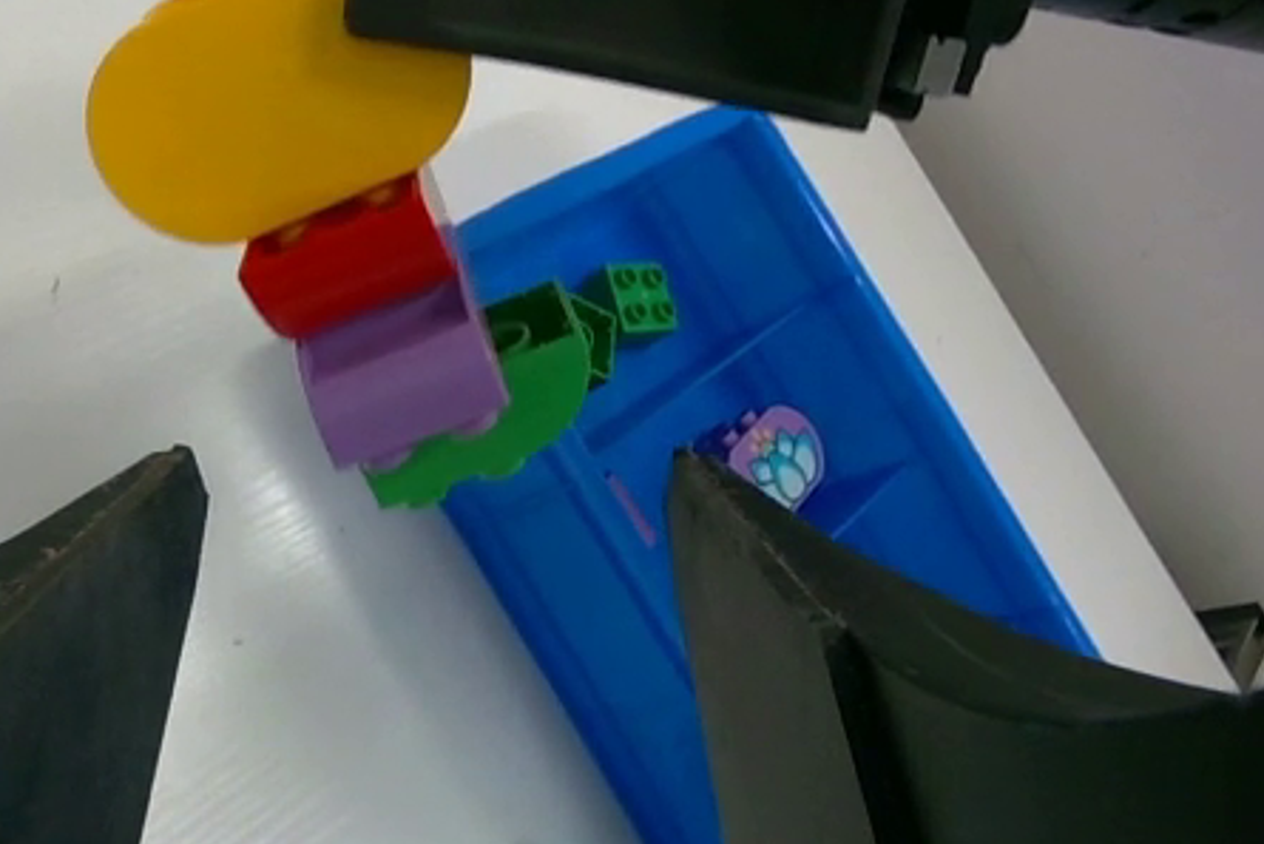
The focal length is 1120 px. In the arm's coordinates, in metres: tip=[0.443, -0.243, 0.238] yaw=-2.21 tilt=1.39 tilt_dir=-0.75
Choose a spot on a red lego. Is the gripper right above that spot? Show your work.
Red lego: at (370, 251)
Spot straight below the gripper: (54, 723)
Error right in the image ≈ -0.004 m
Error up in the image ≈ 0.043 m
Image right, in the arm's axes = (cos(yaw), sin(yaw)) = (cos(-2.21), sin(-2.21)) = (-0.597, -0.803)
Image up, in the arm's axes = (-sin(yaw), cos(yaw)) = (0.803, -0.597)
Move = error right · image right + error up · image up = -0.004 · (-0.597, -0.803) + 0.043 · (0.803, -0.597) = (0.037, -0.022) m
Goal = tip + move = (0.443, -0.243) + (0.037, -0.022) = (0.480, -0.265) m
Distance to move = √(0.037² + (-0.022)²) = 0.043 m
Lined up (within 0.02 m)? 0.043 ≥ 0.02, so no
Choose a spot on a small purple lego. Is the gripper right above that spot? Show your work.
Small purple lego: at (401, 373)
Spot straight below the gripper: (54, 723)
Error right in the image ≈ 0.008 m
Error up in the image ≈ 0.028 m
Image right, in the arm's axes = (cos(yaw), sin(yaw)) = (cos(-2.21), sin(-2.21)) = (-0.597, -0.803)
Image up, in the arm's axes = (-sin(yaw), cos(yaw)) = (0.803, -0.597)
Move = error right · image right + error up · image up = 0.008 · (-0.597, -0.803) + 0.028 · (0.803, -0.597) = (0.018, -0.023) m
Goal = tip + move = (0.443, -0.243) + (0.018, -0.023) = (0.461, -0.266) m
Distance to move = √(0.018² + (-0.023)²) = 0.029 m
Lined up (within 0.02 m)? 0.029 ≥ 0.02, so no
